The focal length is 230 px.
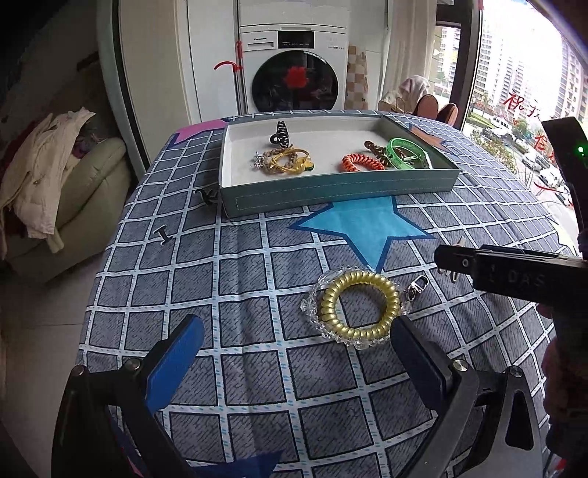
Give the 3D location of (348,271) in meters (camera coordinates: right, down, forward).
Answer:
(0.037, 0.014, 0.159)

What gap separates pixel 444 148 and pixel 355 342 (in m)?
0.450

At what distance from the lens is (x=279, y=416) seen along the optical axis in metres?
0.104

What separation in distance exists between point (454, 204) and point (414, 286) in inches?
6.11

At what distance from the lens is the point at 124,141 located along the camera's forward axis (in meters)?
0.762

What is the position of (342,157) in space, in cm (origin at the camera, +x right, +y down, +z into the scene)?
(6.3, -12.7, 28.5)

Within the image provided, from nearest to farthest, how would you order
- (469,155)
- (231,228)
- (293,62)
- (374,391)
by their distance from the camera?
(374,391), (231,228), (469,155), (293,62)

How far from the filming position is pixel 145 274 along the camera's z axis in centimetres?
17.2

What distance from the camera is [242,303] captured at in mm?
153

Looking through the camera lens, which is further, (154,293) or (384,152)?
(384,152)

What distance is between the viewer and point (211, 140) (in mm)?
355

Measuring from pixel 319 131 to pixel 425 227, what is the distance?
25.5cm

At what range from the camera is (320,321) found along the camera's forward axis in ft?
0.449

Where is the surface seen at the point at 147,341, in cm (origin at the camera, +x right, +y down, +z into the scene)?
(-11.1, 6.7, 13.3)

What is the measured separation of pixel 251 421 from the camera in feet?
0.334

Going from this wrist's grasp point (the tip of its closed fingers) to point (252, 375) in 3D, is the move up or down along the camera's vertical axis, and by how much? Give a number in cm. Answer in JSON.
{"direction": "down", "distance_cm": 4.0}

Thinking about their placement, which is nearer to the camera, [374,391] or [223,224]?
[374,391]

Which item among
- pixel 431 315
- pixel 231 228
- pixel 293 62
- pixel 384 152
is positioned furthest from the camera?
pixel 293 62

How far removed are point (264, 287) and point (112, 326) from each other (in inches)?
5.45

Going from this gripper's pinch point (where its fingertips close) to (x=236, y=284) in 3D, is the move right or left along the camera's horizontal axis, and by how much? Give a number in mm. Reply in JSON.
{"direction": "left", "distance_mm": 45}

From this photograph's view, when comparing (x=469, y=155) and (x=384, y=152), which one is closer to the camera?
(x=384, y=152)

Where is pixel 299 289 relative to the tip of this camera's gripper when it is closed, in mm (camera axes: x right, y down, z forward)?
(3, -8, 31)

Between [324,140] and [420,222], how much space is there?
0.206 metres

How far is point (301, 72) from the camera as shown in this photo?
951 millimetres

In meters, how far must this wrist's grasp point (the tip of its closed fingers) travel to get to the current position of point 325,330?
0.022

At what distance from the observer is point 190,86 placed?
2.689ft

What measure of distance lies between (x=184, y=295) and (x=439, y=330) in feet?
0.634
